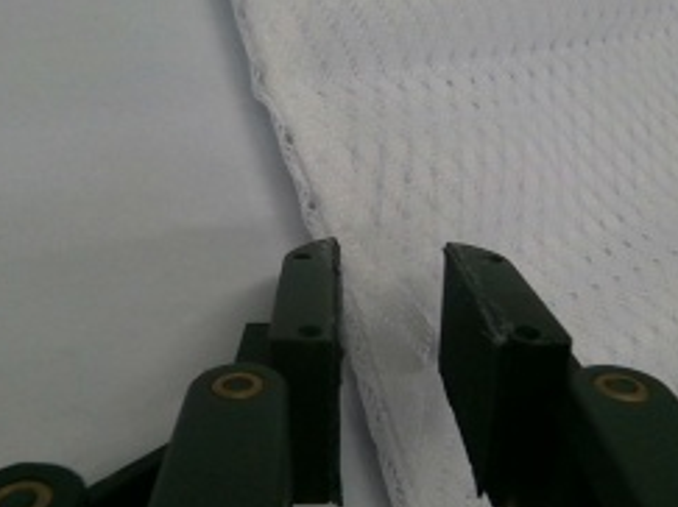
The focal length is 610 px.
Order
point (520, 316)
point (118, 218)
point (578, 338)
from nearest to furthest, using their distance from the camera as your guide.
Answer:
point (520, 316)
point (118, 218)
point (578, 338)

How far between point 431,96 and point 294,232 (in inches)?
2.22

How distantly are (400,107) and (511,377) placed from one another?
85 millimetres

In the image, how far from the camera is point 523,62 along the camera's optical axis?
16.5 centimetres

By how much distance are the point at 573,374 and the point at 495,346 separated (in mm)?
10

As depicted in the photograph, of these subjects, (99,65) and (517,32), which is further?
(517,32)

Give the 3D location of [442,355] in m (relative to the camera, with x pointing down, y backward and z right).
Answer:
(0.017, -0.101, 0.017)

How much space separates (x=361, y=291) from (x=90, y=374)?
48mm

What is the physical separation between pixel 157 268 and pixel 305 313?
39 millimetres

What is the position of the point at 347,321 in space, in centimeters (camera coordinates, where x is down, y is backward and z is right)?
(1.2, -10.7, 0.1)

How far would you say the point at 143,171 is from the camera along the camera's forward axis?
11.0cm

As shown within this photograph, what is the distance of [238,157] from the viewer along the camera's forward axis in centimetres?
11.9

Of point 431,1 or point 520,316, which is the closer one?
point 520,316

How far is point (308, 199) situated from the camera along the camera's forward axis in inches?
4.44

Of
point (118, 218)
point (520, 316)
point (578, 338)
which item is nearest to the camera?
point (520, 316)

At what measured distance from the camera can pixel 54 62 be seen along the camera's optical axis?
0.353ft

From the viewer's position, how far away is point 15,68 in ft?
0.343

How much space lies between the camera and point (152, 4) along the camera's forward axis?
11.8cm

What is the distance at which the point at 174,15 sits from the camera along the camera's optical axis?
0.120 meters

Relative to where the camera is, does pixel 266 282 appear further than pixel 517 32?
No

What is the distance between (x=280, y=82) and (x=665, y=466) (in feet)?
0.332

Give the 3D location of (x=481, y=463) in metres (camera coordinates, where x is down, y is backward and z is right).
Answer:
(0.028, -0.079, 0.019)

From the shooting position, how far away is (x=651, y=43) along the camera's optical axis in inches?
7.45
